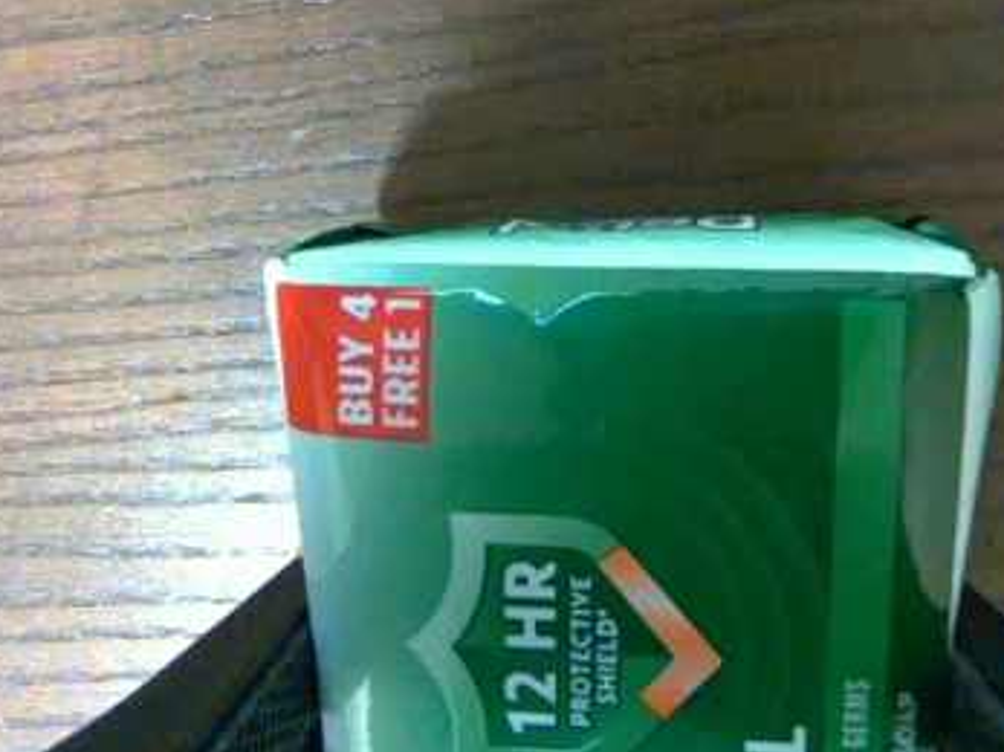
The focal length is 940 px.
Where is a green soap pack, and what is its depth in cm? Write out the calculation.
Position in the image: (637, 415)
Opposite edges: (299, 509), (970, 509)
Apparent span = 970 − 299 = 671 px
True span ≈ 4.9 cm
Distance from the camera = focal length × true span ÷ apparent span = 940 × 4.9 ÷ 671 = 6.9 cm
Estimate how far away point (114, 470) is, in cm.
10.5
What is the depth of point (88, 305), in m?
0.101
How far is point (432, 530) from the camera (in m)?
0.067
